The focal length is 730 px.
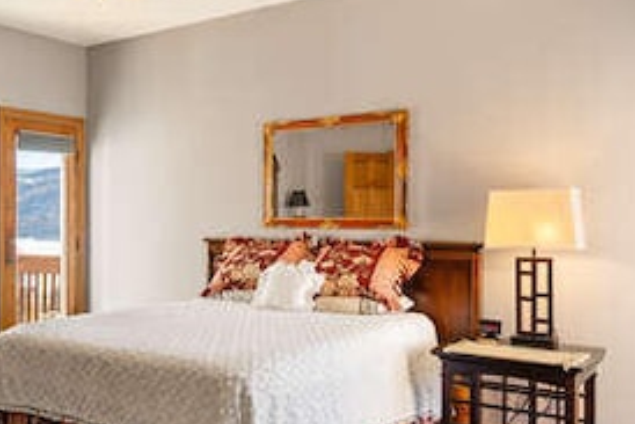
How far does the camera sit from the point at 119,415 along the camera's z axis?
119 inches

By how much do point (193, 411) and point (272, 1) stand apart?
336 centimetres

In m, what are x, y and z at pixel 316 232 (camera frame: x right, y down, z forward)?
(-0.03, 0.15, 5.22)

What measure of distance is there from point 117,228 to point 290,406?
11.9 feet

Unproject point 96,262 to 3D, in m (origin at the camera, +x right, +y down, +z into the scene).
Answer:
(-1.96, 0.45, 6.21)

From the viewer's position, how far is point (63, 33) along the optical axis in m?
5.79

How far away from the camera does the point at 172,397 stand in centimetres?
289

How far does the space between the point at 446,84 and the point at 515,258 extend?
1143 mm

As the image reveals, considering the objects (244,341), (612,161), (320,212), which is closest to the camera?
(244,341)

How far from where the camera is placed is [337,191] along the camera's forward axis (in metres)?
5.12

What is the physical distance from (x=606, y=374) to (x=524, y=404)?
0.45 m

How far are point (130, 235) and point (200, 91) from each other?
1.37 meters

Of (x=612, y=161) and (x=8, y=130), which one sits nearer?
(x=612, y=161)

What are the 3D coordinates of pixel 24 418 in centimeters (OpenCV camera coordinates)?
(-144, 102, 336)

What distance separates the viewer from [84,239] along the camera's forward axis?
620 centimetres

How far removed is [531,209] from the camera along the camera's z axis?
4001 millimetres

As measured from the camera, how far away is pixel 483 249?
460 cm

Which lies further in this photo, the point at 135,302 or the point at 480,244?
the point at 135,302

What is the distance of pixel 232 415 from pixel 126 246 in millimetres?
3636

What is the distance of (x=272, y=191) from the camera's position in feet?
17.6

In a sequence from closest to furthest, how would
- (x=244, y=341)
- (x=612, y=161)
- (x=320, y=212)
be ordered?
(x=244, y=341)
(x=612, y=161)
(x=320, y=212)

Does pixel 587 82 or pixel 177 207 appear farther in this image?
pixel 177 207

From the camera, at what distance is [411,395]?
399cm
